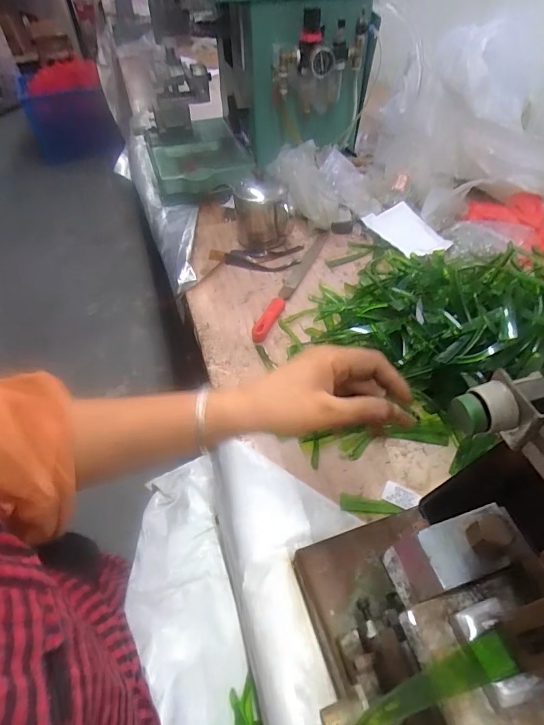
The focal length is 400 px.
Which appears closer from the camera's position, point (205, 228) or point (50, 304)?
point (205, 228)

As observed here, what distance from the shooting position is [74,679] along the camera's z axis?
0.781 feet

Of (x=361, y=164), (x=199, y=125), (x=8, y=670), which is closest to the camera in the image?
(x=8, y=670)

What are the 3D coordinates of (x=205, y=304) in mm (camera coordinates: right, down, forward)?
(-100, -88, 609)

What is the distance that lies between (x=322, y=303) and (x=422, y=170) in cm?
36.0

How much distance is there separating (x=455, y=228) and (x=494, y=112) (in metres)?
0.22

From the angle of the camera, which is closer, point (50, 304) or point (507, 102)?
point (507, 102)

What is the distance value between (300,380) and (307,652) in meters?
0.23

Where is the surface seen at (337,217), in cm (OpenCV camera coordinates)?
(11.4, -25.2, 70.5)

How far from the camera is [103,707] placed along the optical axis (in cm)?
24.8

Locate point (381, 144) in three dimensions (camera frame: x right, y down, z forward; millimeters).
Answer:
(206, -411, 764)

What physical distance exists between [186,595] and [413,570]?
314 mm

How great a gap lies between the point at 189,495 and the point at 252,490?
7.04 inches

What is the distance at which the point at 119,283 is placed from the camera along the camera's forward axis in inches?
70.87

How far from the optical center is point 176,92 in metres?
0.88

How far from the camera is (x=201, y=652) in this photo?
38.5 cm

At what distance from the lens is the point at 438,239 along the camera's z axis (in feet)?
2.26

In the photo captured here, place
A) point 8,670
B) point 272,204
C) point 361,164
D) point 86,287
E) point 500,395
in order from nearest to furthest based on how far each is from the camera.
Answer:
point 500,395 < point 8,670 < point 272,204 < point 361,164 < point 86,287

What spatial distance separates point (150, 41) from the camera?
4.398ft

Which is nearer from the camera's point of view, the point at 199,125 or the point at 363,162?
the point at 363,162

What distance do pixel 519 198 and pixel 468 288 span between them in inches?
11.94

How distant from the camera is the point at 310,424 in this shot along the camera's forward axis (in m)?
0.30

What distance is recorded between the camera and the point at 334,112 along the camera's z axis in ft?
2.56
